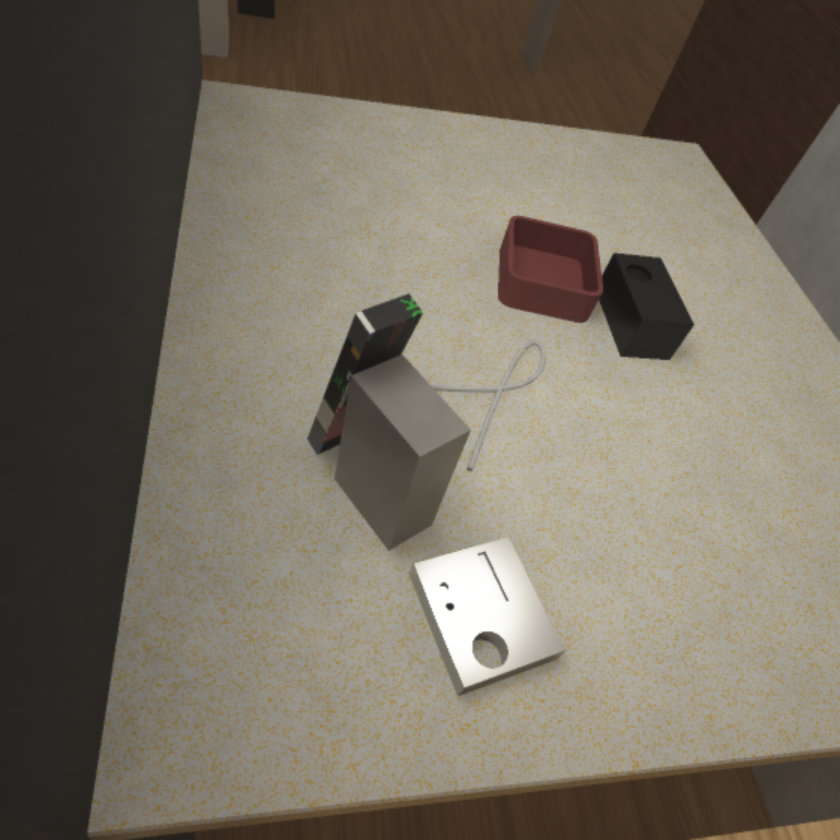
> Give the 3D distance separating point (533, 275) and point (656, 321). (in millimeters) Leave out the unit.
165
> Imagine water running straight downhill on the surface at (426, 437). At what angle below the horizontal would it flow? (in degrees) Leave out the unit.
0
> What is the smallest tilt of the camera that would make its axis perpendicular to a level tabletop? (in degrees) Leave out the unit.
40
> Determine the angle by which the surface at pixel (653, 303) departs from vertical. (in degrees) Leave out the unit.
90
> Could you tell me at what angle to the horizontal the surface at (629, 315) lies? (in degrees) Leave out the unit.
90
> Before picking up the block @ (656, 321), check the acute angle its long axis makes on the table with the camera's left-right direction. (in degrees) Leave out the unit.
85
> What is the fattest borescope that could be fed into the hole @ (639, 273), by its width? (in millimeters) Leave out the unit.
31
